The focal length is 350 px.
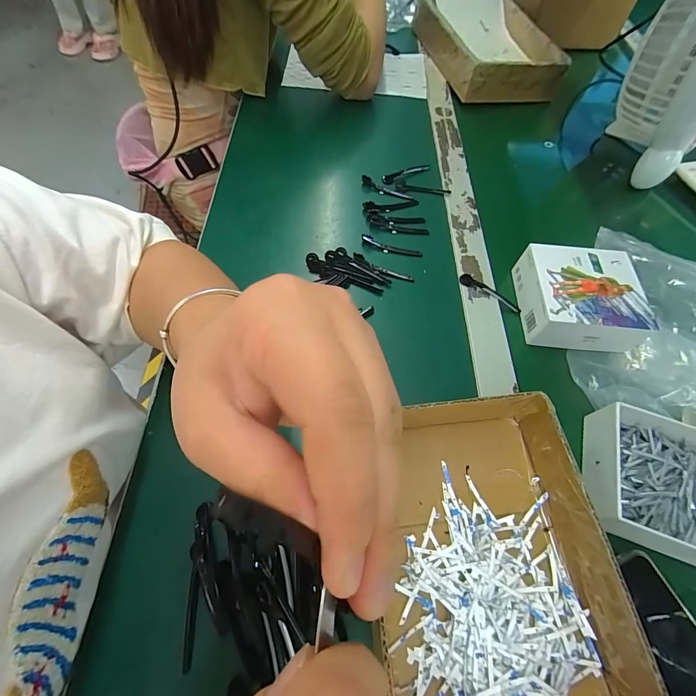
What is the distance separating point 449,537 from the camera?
0.271m

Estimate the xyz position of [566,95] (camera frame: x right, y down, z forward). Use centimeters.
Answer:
(38.7, -44.8, 62.0)

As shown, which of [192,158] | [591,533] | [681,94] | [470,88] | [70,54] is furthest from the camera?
[70,54]

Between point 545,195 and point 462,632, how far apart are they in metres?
0.718

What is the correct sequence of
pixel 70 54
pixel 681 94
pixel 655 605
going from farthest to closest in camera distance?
pixel 70 54, pixel 681 94, pixel 655 605

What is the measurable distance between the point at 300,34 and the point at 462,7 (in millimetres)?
382

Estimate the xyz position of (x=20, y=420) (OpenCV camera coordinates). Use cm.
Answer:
(-16.3, 3.6, 17.4)

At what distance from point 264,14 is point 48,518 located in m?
0.602

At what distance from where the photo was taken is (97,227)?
231mm

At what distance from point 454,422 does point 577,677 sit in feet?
0.590

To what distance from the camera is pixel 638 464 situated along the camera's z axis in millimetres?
291

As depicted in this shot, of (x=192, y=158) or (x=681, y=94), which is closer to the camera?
(x=681, y=94)

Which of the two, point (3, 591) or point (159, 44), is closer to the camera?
point (3, 591)

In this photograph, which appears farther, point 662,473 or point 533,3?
point 533,3

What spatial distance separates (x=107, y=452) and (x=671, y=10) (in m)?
0.733

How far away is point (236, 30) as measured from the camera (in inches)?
18.74

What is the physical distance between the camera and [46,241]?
0.200m

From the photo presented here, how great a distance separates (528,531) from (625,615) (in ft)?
0.236

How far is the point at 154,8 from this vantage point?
44.0 centimetres

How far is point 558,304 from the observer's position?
0.342 m

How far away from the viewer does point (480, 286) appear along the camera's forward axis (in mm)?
393

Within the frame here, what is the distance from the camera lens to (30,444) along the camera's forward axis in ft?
0.575

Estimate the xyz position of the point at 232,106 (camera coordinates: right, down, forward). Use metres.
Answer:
(-0.190, -0.398, 0.578)
